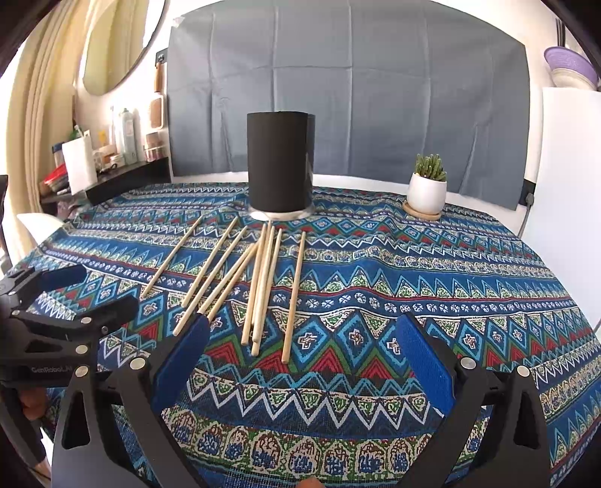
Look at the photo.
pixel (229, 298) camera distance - 7.8 in
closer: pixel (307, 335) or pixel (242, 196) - pixel (307, 335)
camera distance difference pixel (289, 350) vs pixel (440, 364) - 3.5 in
